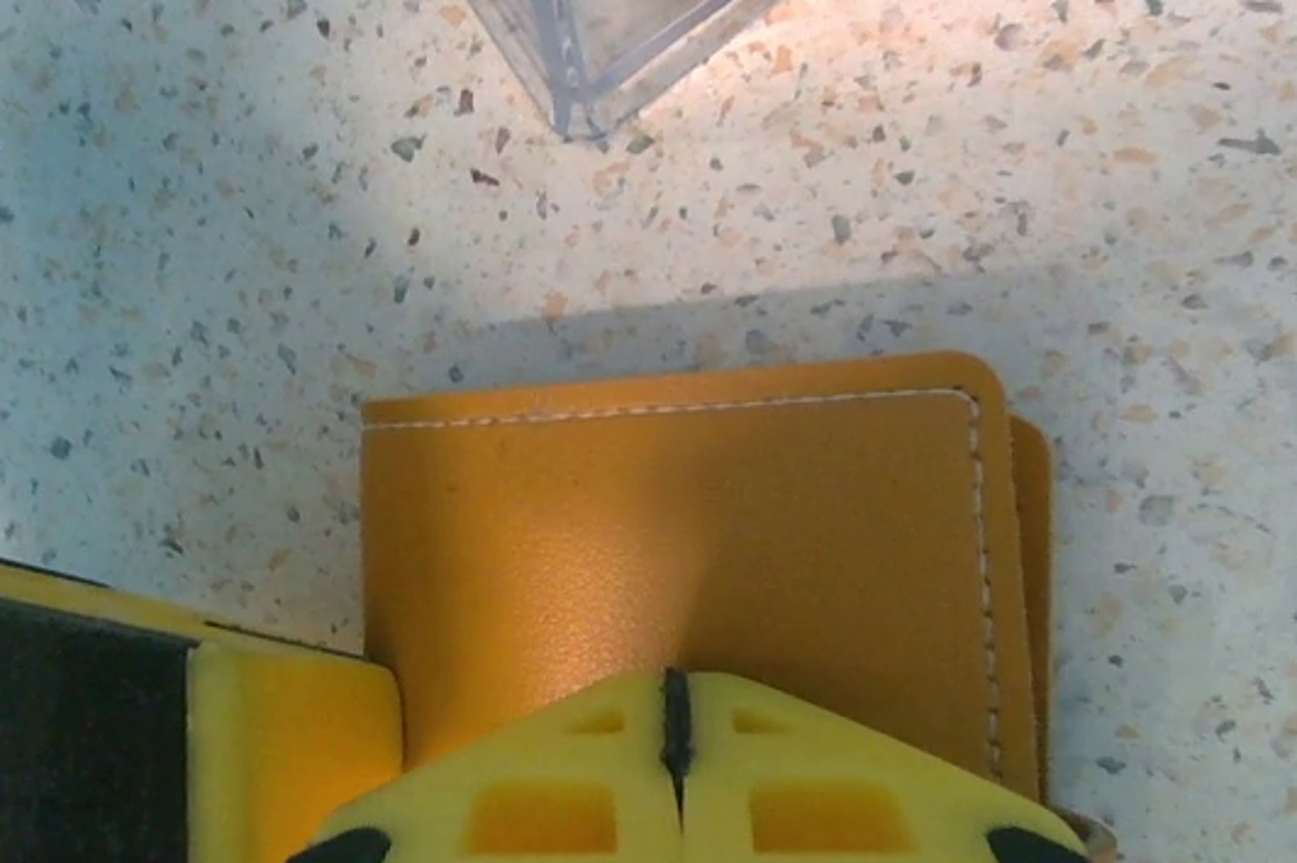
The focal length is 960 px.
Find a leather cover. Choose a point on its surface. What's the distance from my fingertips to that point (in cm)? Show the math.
Where the fingertips would meet: at (685, 727), depth ≈ 9.3 cm
Leather cover: at (800, 532), depth ≈ 9.3 cm
Ahead = object depth − fingertip depth = 9.3 − 9.3 = 0.0 cm
Right of the fingertips ≈ 1.1 cm
Down from the fingertips ≈ -1.9 cm
Straight-line distance = √(ahead² + right² + down²) = √(0.0² + 1.1² + (-1.9)²) = 2.2 cm
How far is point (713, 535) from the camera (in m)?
0.10
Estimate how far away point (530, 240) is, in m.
0.12
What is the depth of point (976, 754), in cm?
8.8
